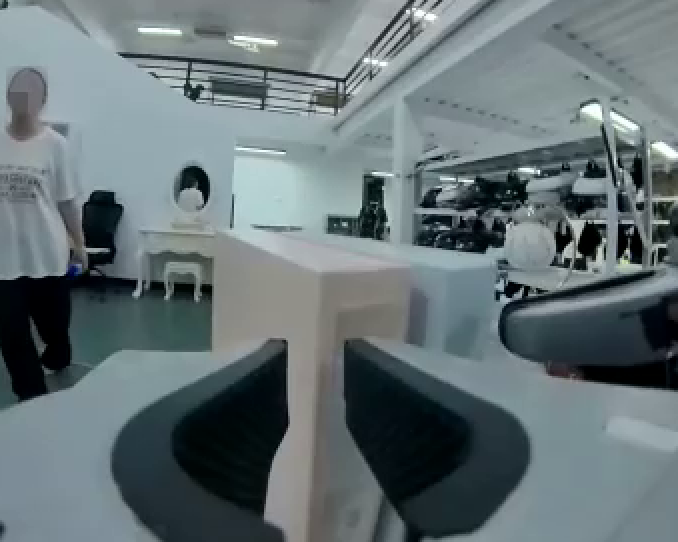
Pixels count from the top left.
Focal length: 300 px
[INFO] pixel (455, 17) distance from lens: 176 centimetres.
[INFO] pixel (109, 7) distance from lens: 431 centimetres.
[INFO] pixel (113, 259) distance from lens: 286 centimetres.
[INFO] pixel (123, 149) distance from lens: 285 centimetres.
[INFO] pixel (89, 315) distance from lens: 224 centimetres.
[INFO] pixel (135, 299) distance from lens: 284 centimetres.
